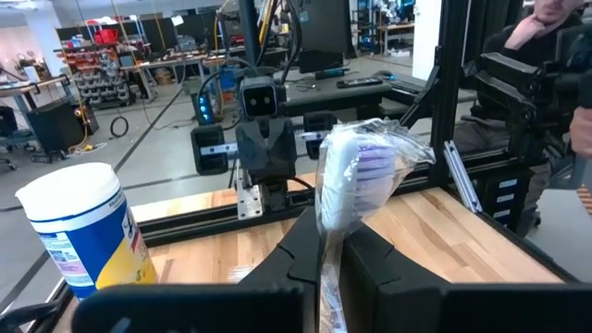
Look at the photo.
Query: depth of the spot at pixel (408, 228)
Result: 0.578 meters
Query: is the wrapped toothbrush near (356, 176) further away than 0.038 meters from cam
Answer yes or no.
Result: yes
Query: At what distance from the camera does the spot at pixel (511, 226) appear?
Result: 0.813 meters
